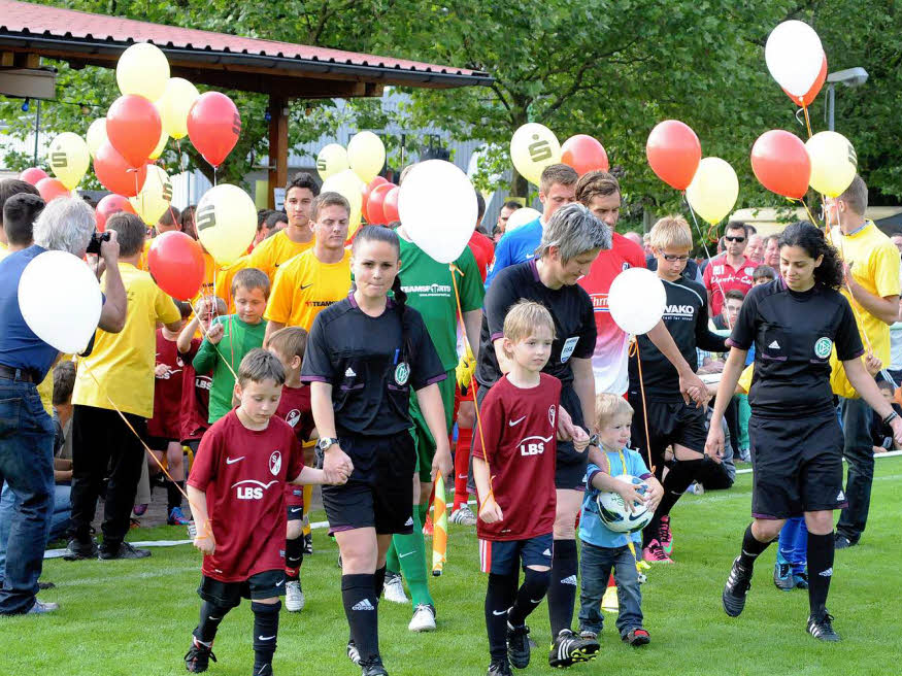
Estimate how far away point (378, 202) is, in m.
22.594
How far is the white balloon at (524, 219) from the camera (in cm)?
1891.4
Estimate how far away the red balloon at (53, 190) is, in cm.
2304.7
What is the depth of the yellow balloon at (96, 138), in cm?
2382.8
